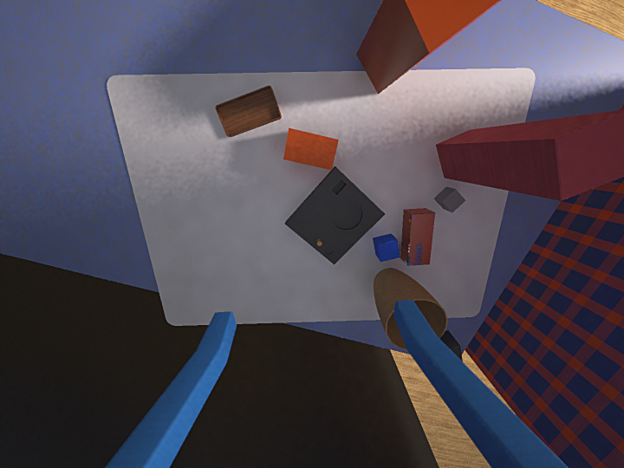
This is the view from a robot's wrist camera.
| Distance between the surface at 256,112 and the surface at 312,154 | 10.9 centimetres |
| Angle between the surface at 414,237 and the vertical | 89 deg |
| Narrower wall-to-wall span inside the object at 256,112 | 4.0 centimetres |
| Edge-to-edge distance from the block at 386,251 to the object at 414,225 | 1.3 centimetres |
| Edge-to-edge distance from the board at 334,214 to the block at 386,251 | 1.9 centimetres |
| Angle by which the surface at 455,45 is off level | 0 deg |
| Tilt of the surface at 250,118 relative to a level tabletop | 0 deg |
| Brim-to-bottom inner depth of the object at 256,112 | 0.8 centimetres |
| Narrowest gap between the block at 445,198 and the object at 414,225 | 1.9 centimetres |
